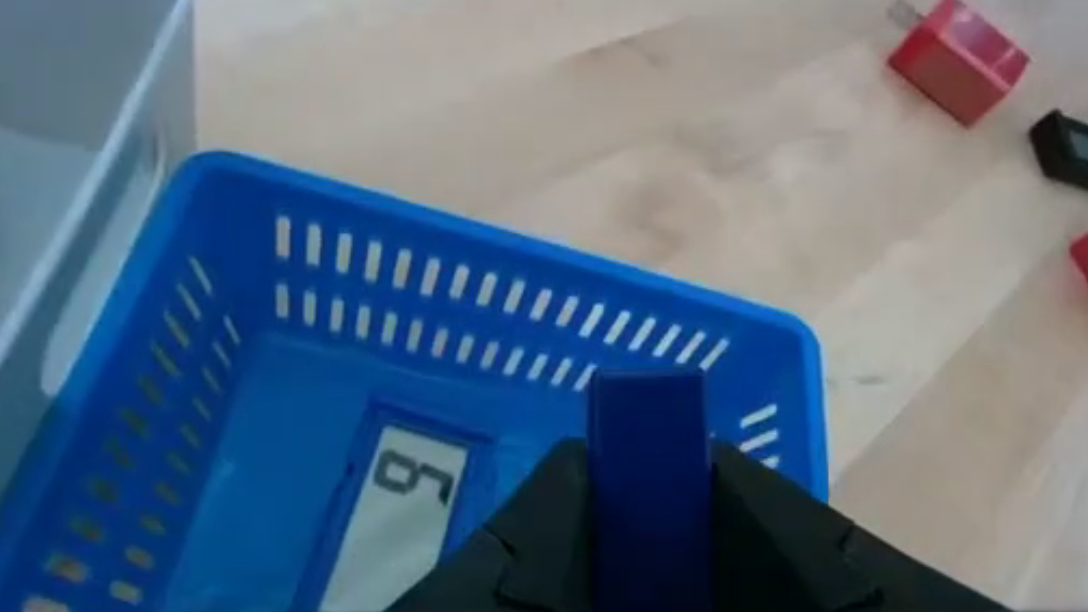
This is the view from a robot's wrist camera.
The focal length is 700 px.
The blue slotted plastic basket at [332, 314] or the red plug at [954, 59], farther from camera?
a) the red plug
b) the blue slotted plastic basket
a
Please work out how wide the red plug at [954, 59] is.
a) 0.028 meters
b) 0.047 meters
b
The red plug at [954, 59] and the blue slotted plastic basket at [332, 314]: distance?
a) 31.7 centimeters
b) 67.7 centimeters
a
